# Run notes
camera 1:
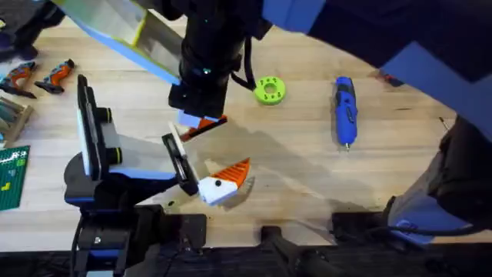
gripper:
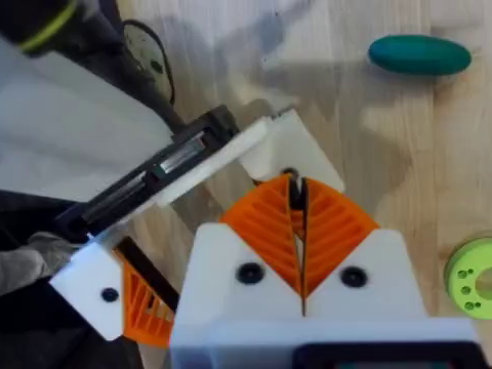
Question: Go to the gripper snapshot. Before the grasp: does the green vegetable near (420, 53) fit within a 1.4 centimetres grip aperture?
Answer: Nope.

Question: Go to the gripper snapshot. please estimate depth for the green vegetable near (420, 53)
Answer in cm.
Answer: 32 centimetres.

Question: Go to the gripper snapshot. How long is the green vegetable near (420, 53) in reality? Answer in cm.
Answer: 9 centimetres.

